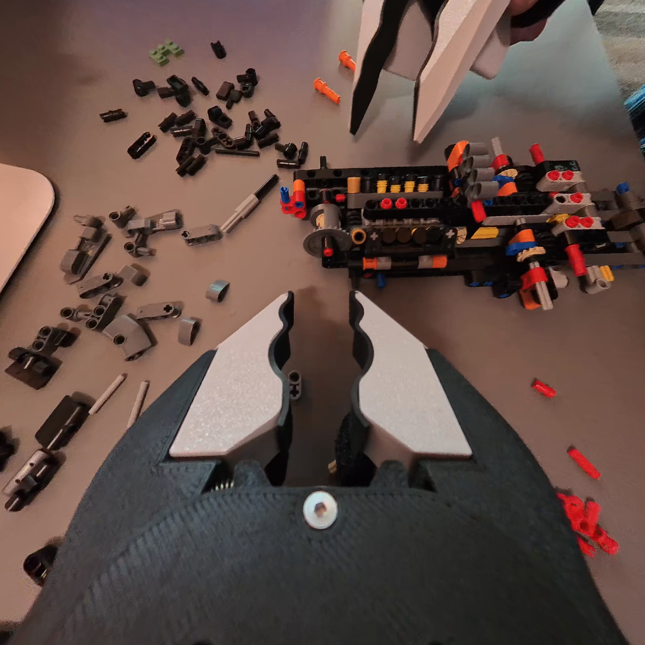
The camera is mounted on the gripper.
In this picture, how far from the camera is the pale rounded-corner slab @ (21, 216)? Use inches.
about 7.1 in
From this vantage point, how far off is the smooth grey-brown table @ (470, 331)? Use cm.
about 16.4 cm
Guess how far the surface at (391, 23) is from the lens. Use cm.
about 15.7 cm
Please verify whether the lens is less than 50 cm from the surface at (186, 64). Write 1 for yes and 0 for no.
1
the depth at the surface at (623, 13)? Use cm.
about 136.3 cm
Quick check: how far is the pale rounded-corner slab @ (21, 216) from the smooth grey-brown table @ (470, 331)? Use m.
about 0.299 m
